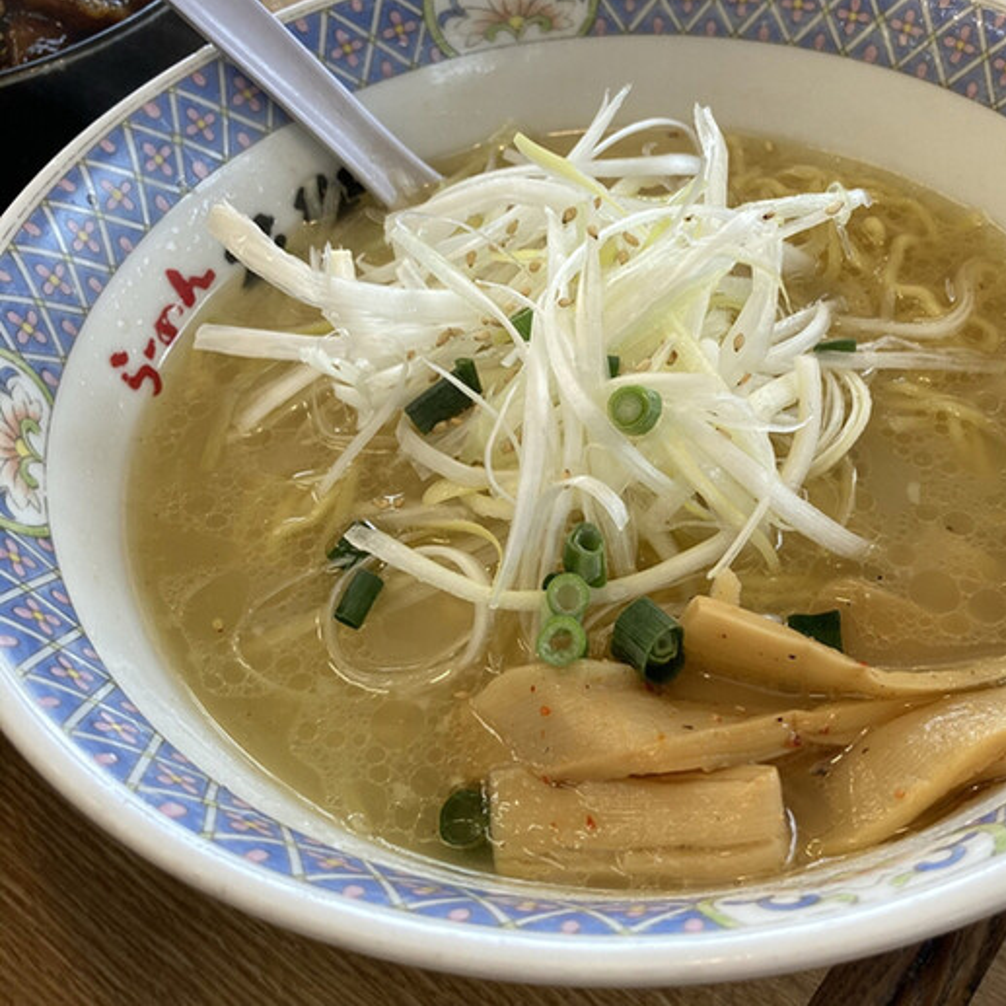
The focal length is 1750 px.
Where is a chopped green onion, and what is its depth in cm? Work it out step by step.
Position in the image: (648, 641)
Endpoints: (625, 610), (674, 676)
Size in the image = sqrt((674 - 625)**2 + (676 - 610)**2) = 82 px
Real size ~ 1.4 cm
Distance = focal length * real size / size in the image = 1750 * 1.4 / 82 = 29.9 cm
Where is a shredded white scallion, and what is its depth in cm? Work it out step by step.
Position in the image: (559, 384)
Endpoints: (203, 331), (968, 366)
Size in the image = sqrt((968 - 203)**2 + (366 - 331)**2) = 766 px
Real size ~ 14.6 cm
Distance = focal length * real size / size in the image = 1750 * 14.6 / 766 = 33.4 cm
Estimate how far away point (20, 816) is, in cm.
29.3
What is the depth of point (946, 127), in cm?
37.8
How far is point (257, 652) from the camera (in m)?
0.32
